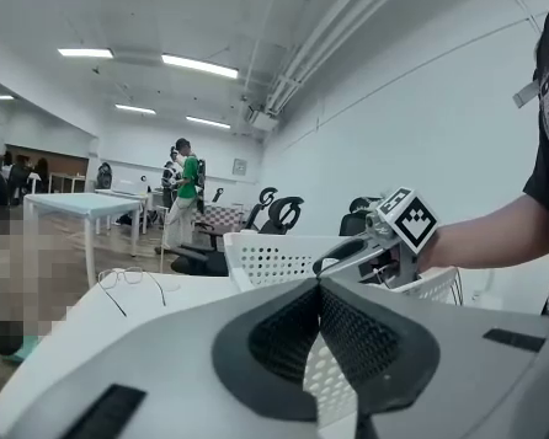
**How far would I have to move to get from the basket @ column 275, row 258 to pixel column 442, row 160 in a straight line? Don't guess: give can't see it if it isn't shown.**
1.14m

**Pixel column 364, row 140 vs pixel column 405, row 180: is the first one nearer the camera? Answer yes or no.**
no

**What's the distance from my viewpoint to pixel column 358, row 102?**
1.54m

